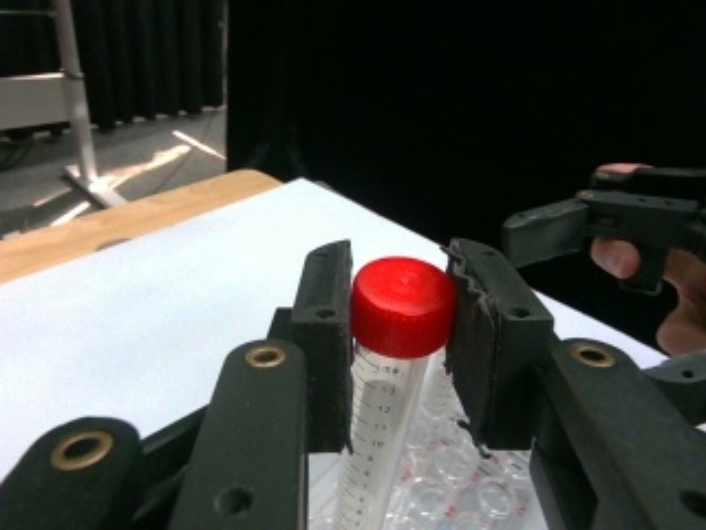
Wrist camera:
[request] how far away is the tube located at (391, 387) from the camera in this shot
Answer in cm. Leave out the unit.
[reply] 9.8
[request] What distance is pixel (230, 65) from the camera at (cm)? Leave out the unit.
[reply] 141.2
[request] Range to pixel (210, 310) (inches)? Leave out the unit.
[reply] 15.7
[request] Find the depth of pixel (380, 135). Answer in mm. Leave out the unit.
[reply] 1267
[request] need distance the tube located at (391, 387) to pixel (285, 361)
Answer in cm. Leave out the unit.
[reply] 3.4
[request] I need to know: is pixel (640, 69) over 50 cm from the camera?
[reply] Yes.
